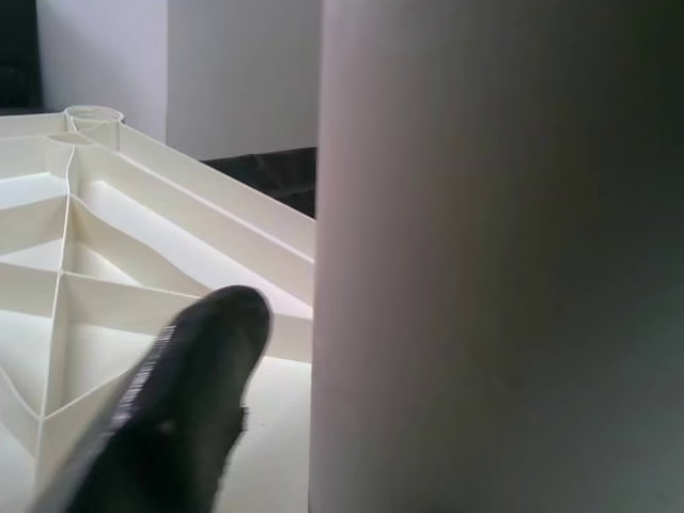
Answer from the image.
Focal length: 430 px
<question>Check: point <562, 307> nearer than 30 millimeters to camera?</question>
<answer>Nope</answer>
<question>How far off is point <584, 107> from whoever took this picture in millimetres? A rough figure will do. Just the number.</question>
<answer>44</answer>
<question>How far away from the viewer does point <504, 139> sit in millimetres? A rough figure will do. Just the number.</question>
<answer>48</answer>
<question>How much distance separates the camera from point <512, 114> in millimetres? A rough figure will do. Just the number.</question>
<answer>47</answer>
